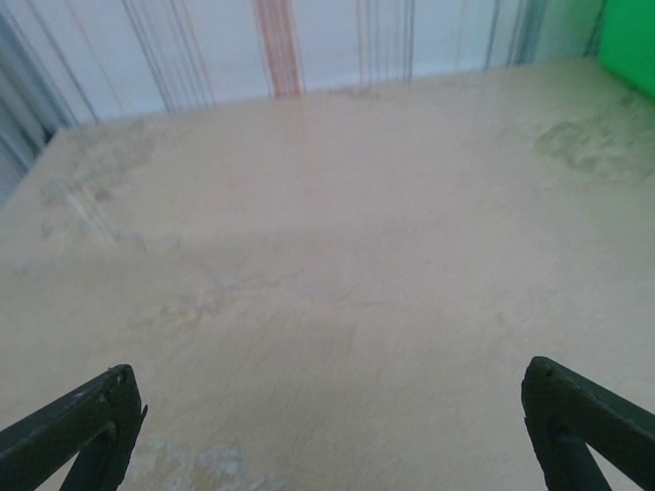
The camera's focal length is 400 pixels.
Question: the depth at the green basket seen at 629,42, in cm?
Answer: 34.4 cm

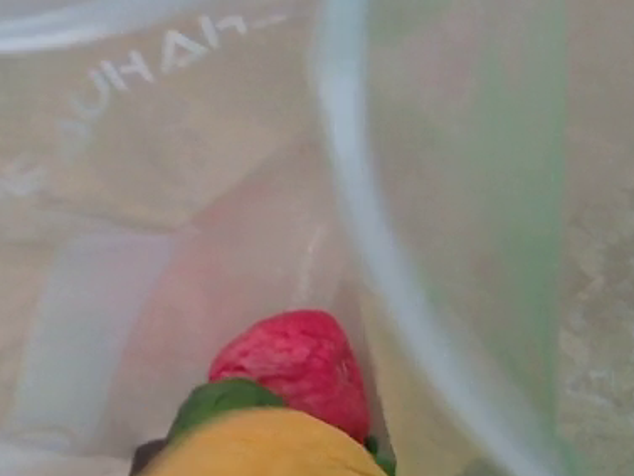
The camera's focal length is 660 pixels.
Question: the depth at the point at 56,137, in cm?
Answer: 46.9 cm

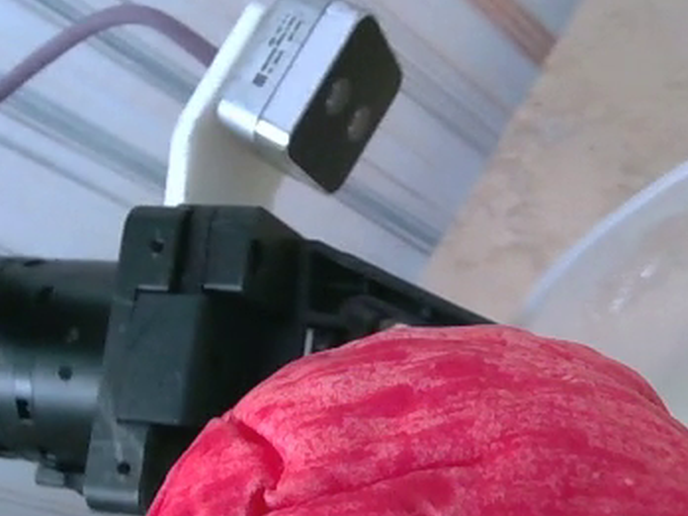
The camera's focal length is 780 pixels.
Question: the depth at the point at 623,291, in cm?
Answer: 51.8 cm

